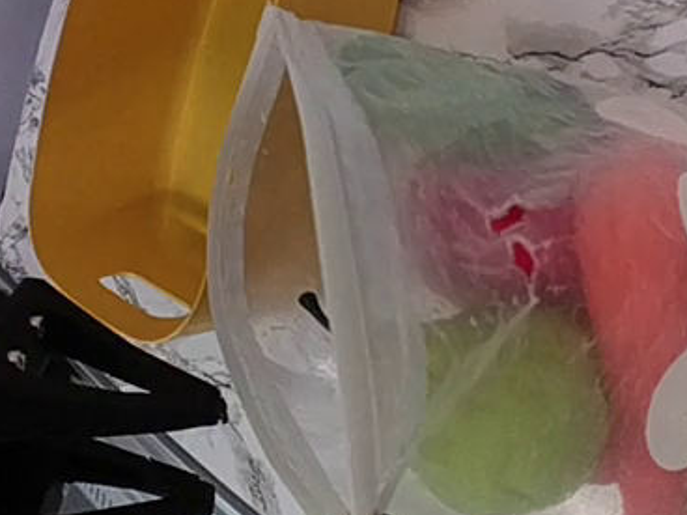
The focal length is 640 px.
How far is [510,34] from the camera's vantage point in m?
0.334

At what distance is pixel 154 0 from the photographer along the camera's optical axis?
1.454 feet

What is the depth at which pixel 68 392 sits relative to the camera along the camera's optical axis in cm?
16.9

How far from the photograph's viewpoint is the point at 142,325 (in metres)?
0.352

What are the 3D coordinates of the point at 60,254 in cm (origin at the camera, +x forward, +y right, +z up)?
(41.5, -19.4, 0.0)

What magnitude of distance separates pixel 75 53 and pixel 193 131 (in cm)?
11.1

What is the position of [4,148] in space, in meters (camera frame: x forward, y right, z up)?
(0.752, -0.441, 0.138)

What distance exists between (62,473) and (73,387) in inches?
2.58

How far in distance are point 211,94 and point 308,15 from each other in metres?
0.193

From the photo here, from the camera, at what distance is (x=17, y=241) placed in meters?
0.683

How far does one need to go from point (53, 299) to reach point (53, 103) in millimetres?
265

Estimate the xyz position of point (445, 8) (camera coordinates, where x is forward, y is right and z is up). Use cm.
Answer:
(35.9, 6.1, 14.7)

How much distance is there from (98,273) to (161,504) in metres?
0.249

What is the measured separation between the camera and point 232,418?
456 mm

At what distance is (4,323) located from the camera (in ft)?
0.591

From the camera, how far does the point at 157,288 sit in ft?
1.404

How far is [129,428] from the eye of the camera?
17.8 centimetres
